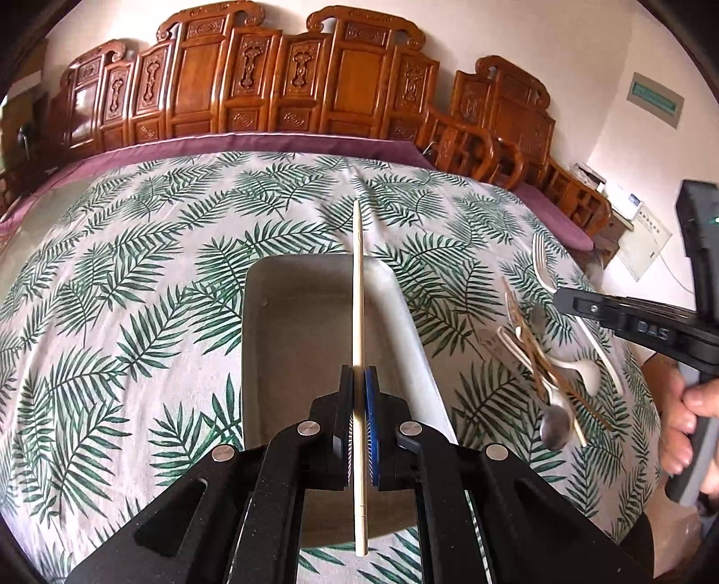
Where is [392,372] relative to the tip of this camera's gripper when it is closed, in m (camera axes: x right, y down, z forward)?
(0.028, 0.021, 0.098)

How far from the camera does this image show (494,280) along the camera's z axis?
0.351m

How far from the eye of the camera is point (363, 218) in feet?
1.239

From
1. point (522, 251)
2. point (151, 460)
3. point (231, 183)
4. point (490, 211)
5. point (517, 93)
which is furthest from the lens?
point (517, 93)

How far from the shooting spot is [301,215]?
356mm

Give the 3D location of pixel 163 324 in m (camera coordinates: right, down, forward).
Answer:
(-0.182, 0.017, 0.210)

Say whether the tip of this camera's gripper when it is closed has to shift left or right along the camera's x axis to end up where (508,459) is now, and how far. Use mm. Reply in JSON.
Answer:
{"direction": "right", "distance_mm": 41}

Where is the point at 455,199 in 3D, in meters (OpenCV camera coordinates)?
(0.195, -0.216, 0.506)

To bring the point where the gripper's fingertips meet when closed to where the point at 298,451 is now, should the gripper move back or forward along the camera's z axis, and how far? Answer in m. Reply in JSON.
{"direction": "back", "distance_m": 0.064}

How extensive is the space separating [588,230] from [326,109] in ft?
4.401

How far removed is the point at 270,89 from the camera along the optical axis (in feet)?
2.716

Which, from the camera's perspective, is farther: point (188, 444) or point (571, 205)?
point (571, 205)

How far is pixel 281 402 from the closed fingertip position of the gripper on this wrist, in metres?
0.092

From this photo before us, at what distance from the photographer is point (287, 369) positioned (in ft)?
0.691

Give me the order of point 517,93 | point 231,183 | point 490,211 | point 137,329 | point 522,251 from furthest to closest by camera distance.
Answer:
point 517,93 > point 490,211 > point 522,251 > point 231,183 > point 137,329

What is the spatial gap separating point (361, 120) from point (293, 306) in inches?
42.80

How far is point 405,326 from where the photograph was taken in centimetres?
20.8

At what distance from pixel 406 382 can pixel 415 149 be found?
1.109 meters

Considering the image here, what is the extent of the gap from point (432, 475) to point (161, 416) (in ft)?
0.666

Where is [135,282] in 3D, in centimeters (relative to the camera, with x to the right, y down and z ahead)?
(-24.6, -2.5, 22.9)

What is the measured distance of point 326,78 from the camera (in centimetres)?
84.7

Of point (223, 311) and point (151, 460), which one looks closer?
point (151, 460)

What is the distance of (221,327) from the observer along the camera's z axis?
8.80 inches

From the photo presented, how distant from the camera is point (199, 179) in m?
0.385

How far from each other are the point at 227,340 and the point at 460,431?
0.212m

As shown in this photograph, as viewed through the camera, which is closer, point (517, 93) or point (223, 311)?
point (223, 311)

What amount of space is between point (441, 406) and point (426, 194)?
1.412 ft
